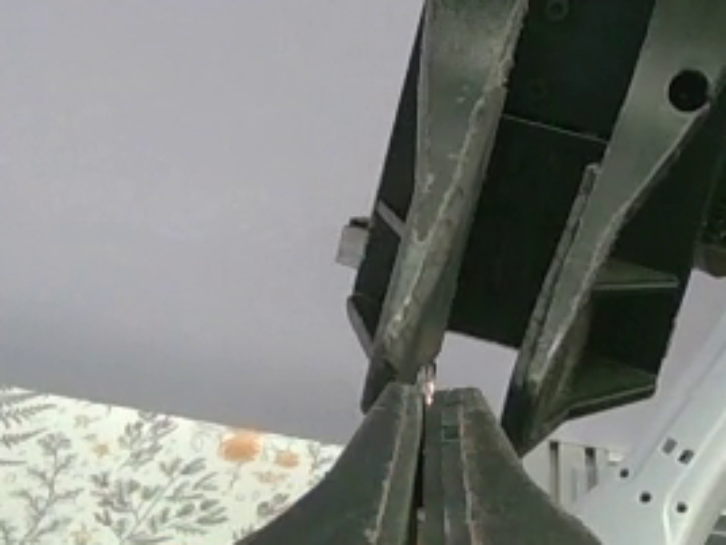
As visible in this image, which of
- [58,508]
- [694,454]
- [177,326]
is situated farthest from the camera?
[177,326]

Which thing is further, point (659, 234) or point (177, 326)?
point (177, 326)

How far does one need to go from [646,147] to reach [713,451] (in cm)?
36.5

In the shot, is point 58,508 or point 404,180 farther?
point 58,508

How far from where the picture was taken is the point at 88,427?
2.676 feet

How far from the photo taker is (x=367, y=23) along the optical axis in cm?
73.8

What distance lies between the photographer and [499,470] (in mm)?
107

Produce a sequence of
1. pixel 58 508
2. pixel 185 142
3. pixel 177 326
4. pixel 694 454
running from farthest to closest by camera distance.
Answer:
pixel 177 326, pixel 185 142, pixel 58 508, pixel 694 454

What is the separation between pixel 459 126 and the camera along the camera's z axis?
7.63 inches

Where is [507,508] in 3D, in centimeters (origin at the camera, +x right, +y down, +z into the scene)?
(1.3, 2.2, 9.6)

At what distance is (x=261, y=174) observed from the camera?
0.800 m

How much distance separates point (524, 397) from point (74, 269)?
740 millimetres

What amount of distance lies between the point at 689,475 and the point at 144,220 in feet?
1.574

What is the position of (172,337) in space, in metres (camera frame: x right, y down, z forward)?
(-0.154, 0.053, 0.872)

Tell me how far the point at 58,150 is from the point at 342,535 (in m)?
0.770

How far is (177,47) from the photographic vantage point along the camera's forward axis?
76.8 cm

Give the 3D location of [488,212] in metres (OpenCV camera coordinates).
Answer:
(0.028, -0.013, 0.228)

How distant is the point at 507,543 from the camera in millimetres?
88

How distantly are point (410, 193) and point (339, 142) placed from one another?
0.562 m

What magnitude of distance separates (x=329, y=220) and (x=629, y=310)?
598mm

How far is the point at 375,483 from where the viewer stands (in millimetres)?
103

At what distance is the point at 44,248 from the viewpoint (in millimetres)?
854
